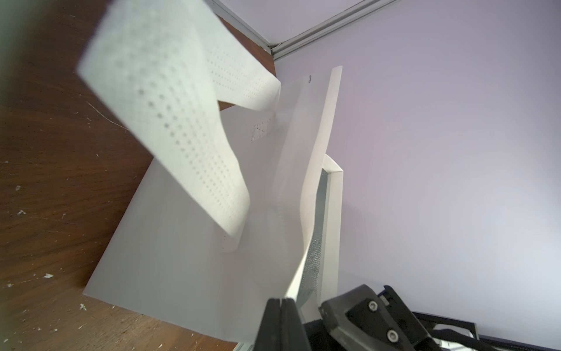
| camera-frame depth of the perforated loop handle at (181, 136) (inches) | 2.4 |
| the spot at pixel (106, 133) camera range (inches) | 10.5 |
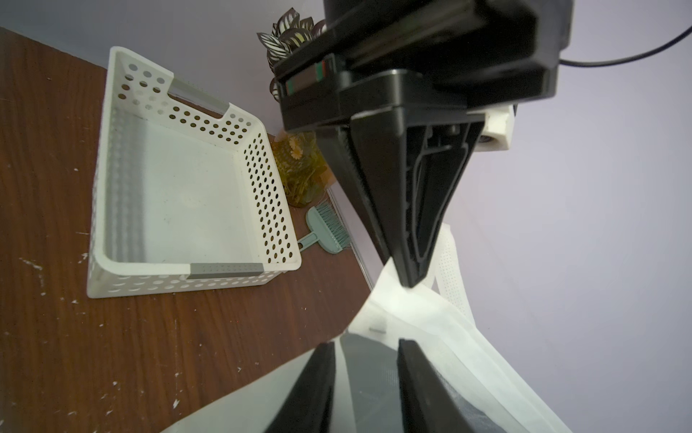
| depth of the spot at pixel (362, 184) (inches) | 4.0 |
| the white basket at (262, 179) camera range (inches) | 18.1 |
